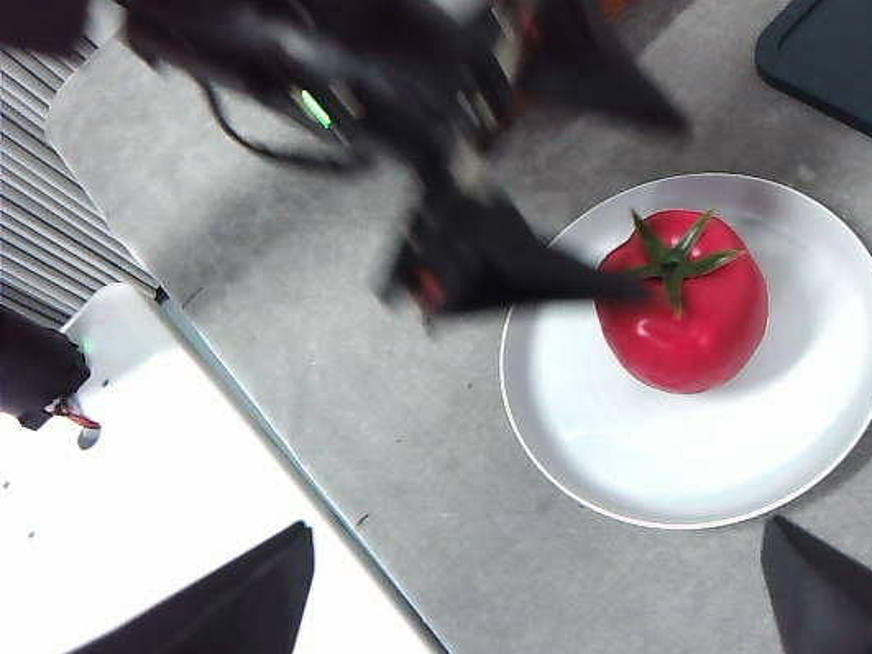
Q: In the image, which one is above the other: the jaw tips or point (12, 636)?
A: In the image, the jaw tips are above point (12, 636).
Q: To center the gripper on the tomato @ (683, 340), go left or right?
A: Should be right.
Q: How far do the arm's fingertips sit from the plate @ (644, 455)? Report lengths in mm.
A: That's about 238 mm.
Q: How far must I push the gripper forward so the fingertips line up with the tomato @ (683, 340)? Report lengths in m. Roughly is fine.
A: 0.20 m.
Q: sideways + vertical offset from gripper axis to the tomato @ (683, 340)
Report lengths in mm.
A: Move the gripper 62 mm right and 33 mm down.
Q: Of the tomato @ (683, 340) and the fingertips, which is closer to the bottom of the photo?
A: The fingertips are nearer the bottom of the photo than the tomato @ (683, 340).
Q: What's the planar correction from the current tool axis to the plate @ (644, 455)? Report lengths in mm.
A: The sideways and vertical offset from the gripper's axis to the plate @ (644, 455) is 51 mm right and 98 mm down.
